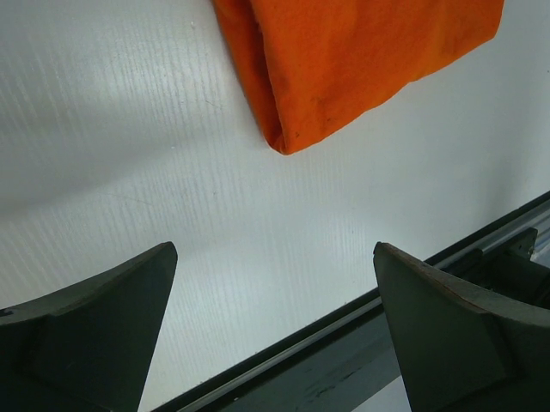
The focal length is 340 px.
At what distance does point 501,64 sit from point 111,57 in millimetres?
355

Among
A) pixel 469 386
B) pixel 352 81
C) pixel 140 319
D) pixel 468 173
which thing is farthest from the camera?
pixel 468 173

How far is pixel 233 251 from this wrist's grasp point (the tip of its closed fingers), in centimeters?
9.6

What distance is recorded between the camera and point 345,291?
325mm

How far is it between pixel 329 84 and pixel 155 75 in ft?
0.33

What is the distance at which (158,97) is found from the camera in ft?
0.59

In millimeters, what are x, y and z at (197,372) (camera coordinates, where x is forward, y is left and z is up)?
(262, 63, -126)

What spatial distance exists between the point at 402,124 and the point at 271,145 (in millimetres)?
136

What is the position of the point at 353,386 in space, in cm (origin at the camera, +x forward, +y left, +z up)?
(38.9, -8.9, -20.4)

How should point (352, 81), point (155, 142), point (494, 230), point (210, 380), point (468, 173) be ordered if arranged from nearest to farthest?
point (155, 142) → point (352, 81) → point (210, 380) → point (468, 173) → point (494, 230)

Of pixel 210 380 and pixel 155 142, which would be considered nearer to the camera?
pixel 155 142

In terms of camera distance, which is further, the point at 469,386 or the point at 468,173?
the point at 468,173

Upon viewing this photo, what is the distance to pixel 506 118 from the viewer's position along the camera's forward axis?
37.1 centimetres

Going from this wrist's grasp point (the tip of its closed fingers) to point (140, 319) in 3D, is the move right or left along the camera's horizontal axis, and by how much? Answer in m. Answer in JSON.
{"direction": "left", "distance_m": 0.044}

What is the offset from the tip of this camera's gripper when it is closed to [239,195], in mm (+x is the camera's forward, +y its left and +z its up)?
(78, 24, 28)

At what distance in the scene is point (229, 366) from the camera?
27.9 centimetres

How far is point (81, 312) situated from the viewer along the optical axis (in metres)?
0.08

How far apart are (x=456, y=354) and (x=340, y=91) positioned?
17.1 centimetres

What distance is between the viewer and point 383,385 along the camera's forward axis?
428 millimetres

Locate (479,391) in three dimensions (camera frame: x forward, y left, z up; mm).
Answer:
(73, -44, -39)

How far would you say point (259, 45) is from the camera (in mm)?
181

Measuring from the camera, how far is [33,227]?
171 mm

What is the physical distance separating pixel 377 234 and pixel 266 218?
0.422ft

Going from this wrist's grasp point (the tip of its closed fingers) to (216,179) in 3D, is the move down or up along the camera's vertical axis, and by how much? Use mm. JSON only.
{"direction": "up", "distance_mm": 37}

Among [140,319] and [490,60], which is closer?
[140,319]

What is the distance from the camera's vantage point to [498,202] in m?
0.43

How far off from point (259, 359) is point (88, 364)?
23.4cm
